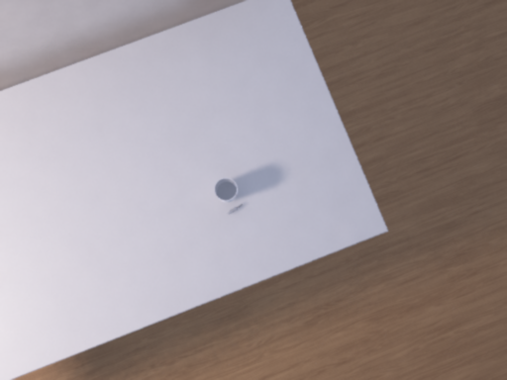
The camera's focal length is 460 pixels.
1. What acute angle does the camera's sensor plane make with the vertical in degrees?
about 83 degrees
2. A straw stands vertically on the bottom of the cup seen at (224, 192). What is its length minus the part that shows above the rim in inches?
about 1.9 inches
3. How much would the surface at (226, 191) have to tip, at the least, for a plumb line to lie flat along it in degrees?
about 90 degrees
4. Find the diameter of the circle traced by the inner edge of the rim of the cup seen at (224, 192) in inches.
about 2.1 inches
